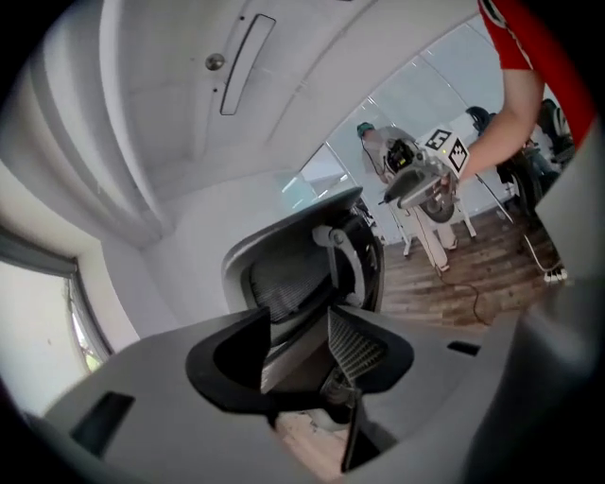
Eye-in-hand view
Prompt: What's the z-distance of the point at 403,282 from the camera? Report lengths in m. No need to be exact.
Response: 1.41 m from the camera.

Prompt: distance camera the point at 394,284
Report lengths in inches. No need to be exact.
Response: Estimated at 59 in.

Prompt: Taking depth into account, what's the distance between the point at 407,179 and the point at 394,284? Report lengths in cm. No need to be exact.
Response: Looks like 164 cm.

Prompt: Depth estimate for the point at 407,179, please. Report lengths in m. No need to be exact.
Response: About 0.27 m.

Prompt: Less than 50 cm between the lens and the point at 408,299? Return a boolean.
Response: false

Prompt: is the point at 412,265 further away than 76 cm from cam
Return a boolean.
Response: true

